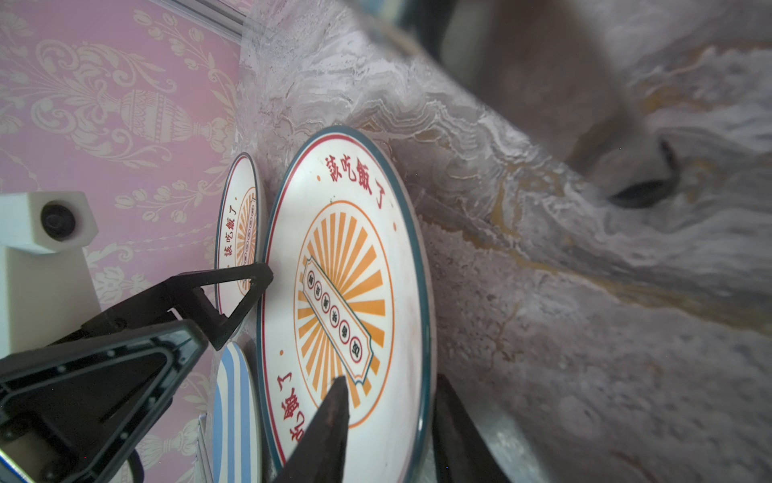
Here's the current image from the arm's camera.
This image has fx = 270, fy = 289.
With respect to the gripper tips, the lateral displacement of the orange sunburst near (346,292) is 2 centimetres to the left.
For the fingertips to be even with the orange sunburst near (346,292), the arm must advance 7 centimetres.
